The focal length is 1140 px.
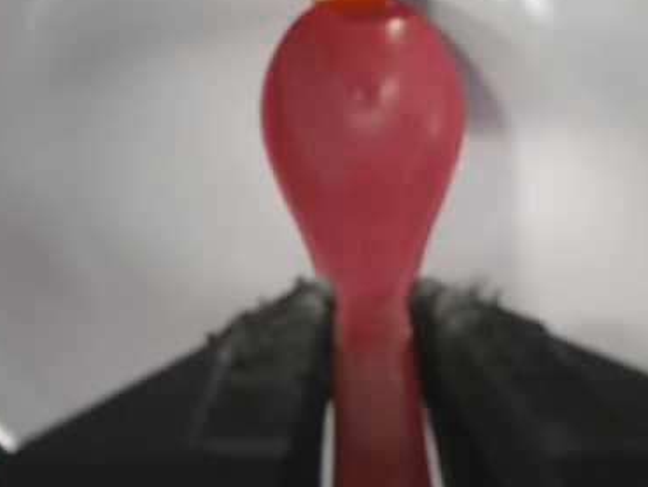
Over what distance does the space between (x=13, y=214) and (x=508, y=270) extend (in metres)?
0.10

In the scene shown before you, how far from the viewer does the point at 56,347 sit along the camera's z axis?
21.1cm

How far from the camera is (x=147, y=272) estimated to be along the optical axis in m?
0.23

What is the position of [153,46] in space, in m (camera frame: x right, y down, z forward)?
(-0.036, -0.041, 0.237)

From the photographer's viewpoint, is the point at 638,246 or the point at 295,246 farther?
the point at 295,246

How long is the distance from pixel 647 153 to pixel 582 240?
2.1 cm

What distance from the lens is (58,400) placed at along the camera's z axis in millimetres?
204

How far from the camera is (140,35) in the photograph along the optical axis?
0.24m

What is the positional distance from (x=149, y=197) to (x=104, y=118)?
0.061 feet

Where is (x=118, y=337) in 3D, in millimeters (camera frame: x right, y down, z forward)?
(-40, 18, 223)

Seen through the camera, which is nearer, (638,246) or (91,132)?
(638,246)

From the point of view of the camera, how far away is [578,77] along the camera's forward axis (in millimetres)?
226

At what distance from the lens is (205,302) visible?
0.24 meters

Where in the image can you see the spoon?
(365,151)

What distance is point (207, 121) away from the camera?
0.790ft

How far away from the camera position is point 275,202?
243mm

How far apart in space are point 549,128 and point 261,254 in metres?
0.07

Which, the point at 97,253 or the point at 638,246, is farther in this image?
the point at 97,253
